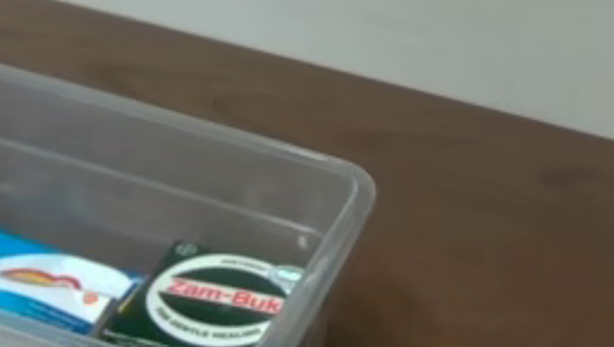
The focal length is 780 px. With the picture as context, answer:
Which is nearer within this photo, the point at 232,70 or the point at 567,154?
the point at 567,154

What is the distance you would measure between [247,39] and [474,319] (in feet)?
1.16

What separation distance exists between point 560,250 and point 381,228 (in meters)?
0.11

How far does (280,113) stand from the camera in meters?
0.57

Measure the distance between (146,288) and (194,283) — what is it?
1.8 cm

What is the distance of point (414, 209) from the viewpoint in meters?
0.48

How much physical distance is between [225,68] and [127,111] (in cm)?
29.0

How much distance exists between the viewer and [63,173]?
375 millimetres

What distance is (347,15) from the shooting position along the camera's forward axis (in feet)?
2.02

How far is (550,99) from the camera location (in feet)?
1.94

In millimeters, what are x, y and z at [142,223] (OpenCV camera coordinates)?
(-73, 23, 371)

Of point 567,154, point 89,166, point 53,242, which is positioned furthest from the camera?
point 567,154

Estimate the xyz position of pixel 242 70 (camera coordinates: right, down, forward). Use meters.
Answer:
(-0.048, -0.081, 0.631)

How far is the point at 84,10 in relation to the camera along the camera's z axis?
706mm

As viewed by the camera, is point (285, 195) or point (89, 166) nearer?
point (285, 195)

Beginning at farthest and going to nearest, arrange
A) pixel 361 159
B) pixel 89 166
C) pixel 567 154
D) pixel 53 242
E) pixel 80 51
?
pixel 80 51 → pixel 567 154 → pixel 361 159 → pixel 53 242 → pixel 89 166

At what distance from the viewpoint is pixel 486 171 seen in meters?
0.53

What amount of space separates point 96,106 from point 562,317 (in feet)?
0.83

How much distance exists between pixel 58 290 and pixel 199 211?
6.5cm

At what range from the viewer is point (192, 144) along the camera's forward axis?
13.42 inches

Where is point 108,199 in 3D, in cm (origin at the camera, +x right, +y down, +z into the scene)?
(-8.8, 1.2, 37.2)

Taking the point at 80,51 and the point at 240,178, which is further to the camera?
the point at 80,51

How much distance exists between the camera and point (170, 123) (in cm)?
34.2
